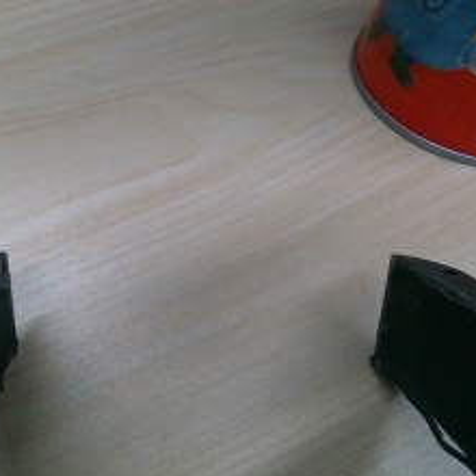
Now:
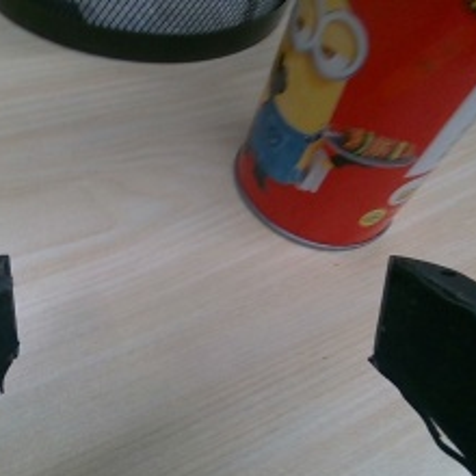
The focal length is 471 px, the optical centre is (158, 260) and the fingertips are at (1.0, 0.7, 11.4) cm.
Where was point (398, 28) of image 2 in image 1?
out of view
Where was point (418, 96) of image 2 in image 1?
out of view
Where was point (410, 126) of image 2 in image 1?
out of view
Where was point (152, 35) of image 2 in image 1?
out of view
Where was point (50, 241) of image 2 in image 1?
[113, 178]
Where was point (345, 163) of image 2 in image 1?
out of view
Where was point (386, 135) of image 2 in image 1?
out of view
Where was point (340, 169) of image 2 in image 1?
out of view
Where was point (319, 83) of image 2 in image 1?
out of view
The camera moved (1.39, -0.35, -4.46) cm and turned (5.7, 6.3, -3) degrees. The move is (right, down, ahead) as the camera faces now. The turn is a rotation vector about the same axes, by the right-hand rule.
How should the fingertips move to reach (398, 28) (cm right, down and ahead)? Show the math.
Same point in image 1: out of view, so can't triangulate
Estimated depth ≈ 11.7 cm
Right of the camera = (x - centre x) * depth / focal length = (398 - 158) * 11.7 / 471 = 6.0 cm
Down from the camera = (y - centre y) * depth / focal length = (28 - 260) * 11.7 / 471 = -5.8 cm
Offset = (right, down, depth) - fingertips = (6.0, -5.8, 11.7) - (1.0, 0.7, 11.4) = (5.0, -6.5, 0.3) cm
Would the fingertips close on that exact spot? no
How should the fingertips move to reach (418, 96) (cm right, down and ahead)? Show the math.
Same point in image 1: out of view, so can't triangulate
Estimated depth ≈ 12.7 cm
Right of the camera = (x - centre x) * depth / focal length = (418 - 158) * 12.7 / 471 = 7.0 cm
Down from the camera = (y - centre y) * depth / focal length = (96 - 260) * 12.7 / 471 = -4.4 cm
Offset = (right, down, depth) - fingertips = (7.0, -4.4, 12.7) - (1.0, 0.7, 11.4) = (6.0, -5.1, 1.3) cm
Would the fingertips close on that exact spot? no
